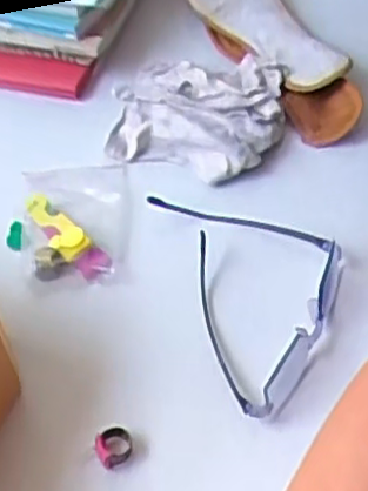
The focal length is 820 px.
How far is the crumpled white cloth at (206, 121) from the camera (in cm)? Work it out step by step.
Edge pixels: (110, 130), (284, 130)
Actual size: about 13.7 cm
Size in pixels = 284 - 110 = 174 px
Depth = focal length * actual size / size in pixels = 820 * 13.7 / 174 = 64.6 cm
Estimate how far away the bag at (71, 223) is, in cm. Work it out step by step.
Edge pixels: (68, 167), (68, 288)
Actual size: about 8.7 cm
Size in pixels = 288 - 167 = 121 px
Depth = focal length * actual size / size in pixels = 820 * 8.7 / 121 = 59.0 cm
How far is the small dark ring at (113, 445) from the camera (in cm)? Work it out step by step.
Edge pixels: (112, 426), (111, 469)
Actual size: about 2.5 cm
Size in pixels = sqrt((112 - 111)^2 + (469 - 426)^2) = 43 px
Depth = focal length * actual size / size in pixels = 820 * 2.5 / 43 = 47.7 cm
